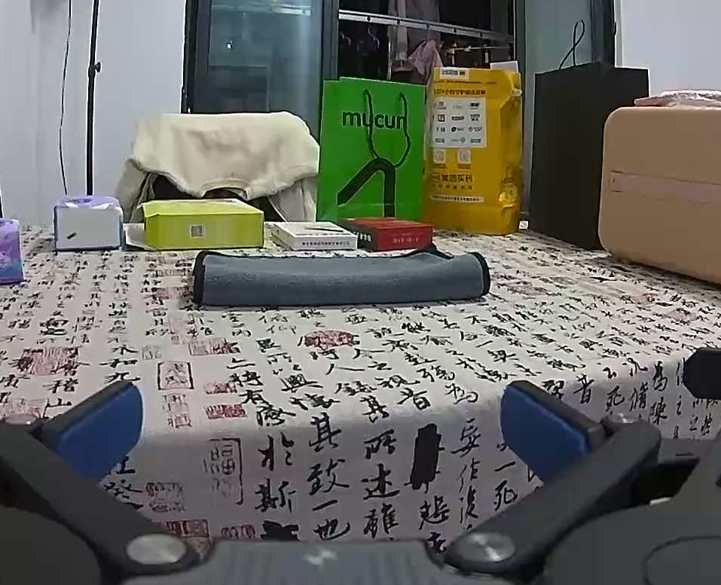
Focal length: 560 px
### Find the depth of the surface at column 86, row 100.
1.82 metres

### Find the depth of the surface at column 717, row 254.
0.63 metres

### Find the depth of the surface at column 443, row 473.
0.34 metres

